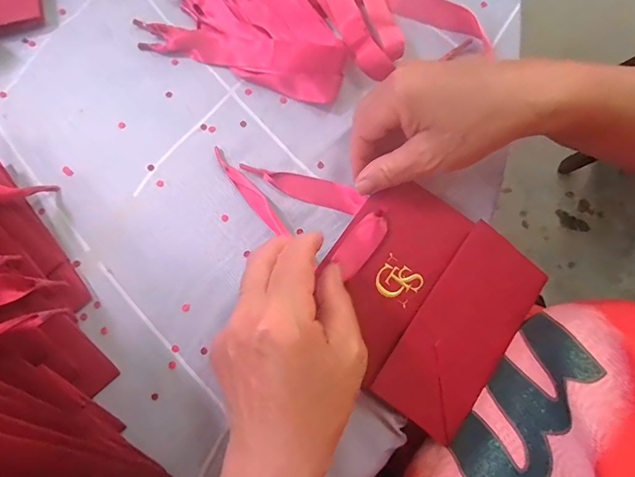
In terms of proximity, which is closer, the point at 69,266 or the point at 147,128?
the point at 69,266

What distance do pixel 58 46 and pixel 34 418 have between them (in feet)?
0.976

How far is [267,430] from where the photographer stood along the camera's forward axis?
0.627 ft

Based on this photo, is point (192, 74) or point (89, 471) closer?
point (89, 471)

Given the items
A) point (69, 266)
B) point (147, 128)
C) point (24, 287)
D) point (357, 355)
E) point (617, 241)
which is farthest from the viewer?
point (617, 241)

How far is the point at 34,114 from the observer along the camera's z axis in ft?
1.053

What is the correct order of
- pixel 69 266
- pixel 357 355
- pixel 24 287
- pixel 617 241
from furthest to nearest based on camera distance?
pixel 617 241 → pixel 69 266 → pixel 24 287 → pixel 357 355

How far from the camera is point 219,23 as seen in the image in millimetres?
329

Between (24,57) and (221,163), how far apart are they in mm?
200

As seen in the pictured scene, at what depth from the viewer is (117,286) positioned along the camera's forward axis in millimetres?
292

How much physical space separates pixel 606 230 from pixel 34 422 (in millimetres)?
1436

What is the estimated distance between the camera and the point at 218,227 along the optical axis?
0.302 meters

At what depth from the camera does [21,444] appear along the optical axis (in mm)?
187

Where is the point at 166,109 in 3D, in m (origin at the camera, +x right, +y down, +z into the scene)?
(-0.122, -0.105, 0.323)

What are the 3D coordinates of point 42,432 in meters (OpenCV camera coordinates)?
(-0.139, 0.098, 0.200)

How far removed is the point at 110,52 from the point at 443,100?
0.275 meters

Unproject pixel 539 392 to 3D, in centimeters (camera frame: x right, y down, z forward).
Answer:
(13.3, 9.3, 24.4)

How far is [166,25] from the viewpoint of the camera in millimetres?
333

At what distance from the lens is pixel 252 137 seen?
0.317m

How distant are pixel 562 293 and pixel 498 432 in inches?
45.14

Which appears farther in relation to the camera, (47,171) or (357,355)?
(47,171)

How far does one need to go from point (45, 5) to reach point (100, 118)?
0.123 metres

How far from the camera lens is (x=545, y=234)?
1233 millimetres
